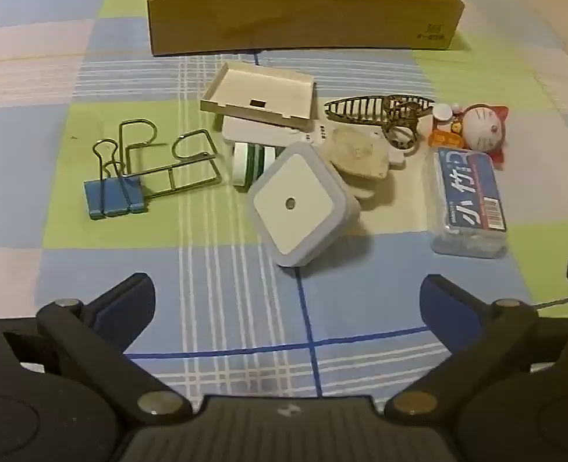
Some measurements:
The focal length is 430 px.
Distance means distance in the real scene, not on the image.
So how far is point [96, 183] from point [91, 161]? Somewhere around 1.7 in.
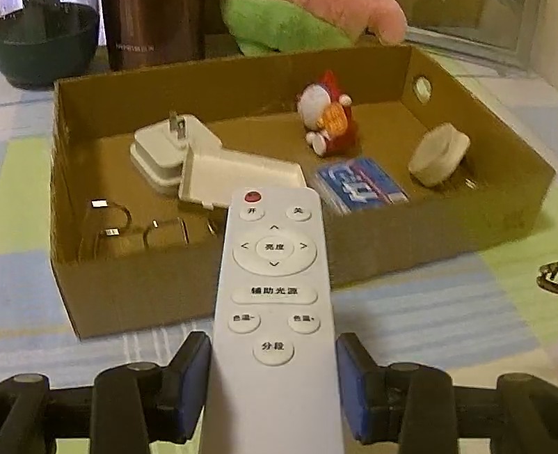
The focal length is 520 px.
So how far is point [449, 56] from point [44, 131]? Somewhere around 19.1 in.
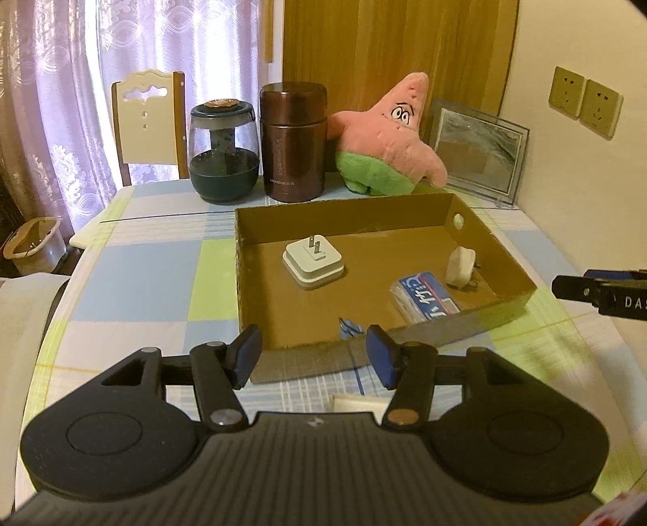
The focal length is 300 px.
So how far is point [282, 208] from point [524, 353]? Somewhere around 14.3 in.
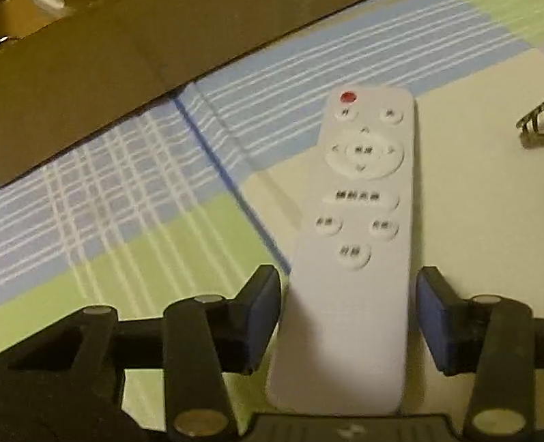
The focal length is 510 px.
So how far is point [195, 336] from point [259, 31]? Somewhere around 7.8 in.
